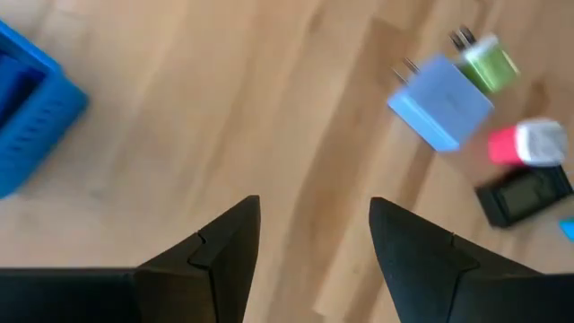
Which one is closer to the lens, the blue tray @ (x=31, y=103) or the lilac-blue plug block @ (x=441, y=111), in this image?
the blue tray

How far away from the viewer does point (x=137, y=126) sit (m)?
0.214m

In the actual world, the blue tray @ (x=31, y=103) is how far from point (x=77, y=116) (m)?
0.052m

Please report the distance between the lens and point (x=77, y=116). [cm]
20.9cm

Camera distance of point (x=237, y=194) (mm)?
217mm

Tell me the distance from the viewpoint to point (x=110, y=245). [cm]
20.9cm

